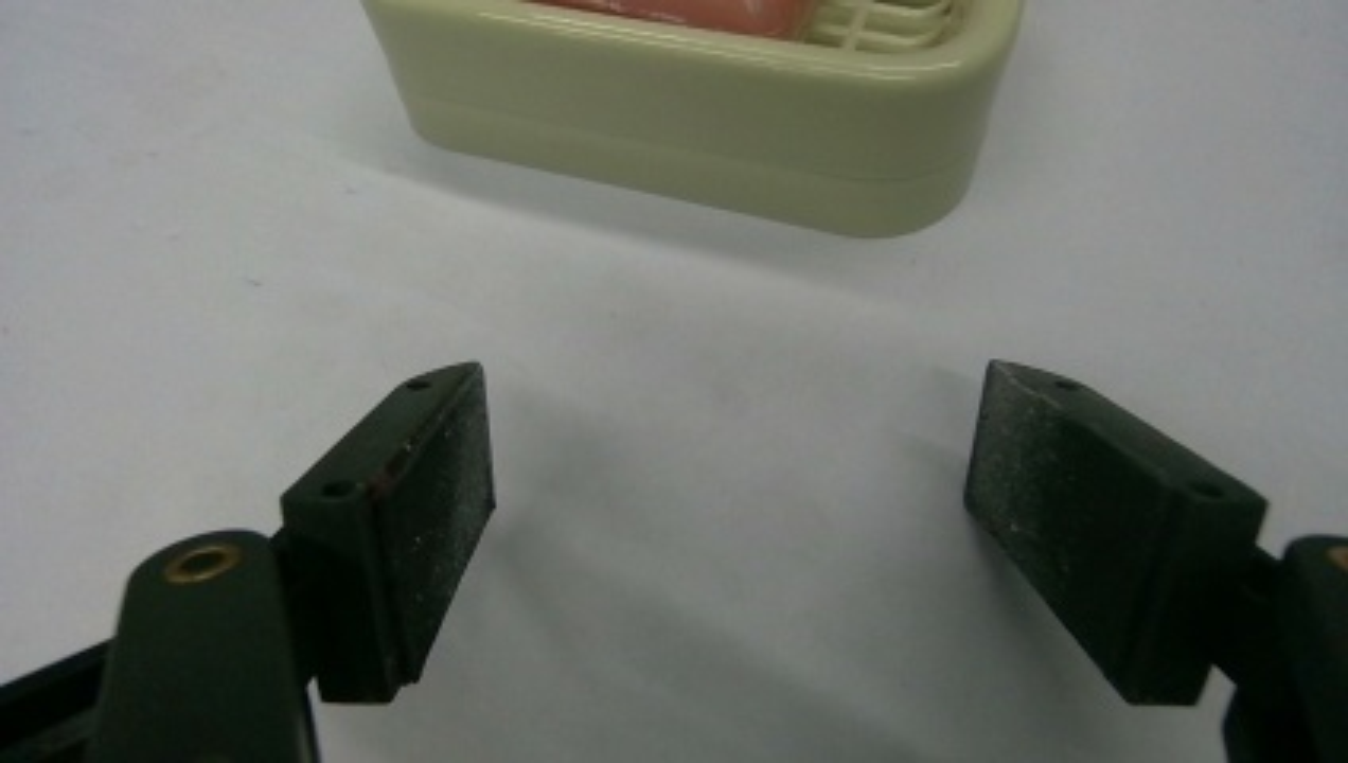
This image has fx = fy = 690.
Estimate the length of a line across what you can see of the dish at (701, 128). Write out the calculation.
True size ~ 11.2 cm
Opposite edges: (411, 119), (987, 119)
Apparent size = 987 - 411 = 576 px
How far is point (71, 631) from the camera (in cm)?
10.3
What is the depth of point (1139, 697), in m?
0.065
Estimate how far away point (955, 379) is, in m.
0.114
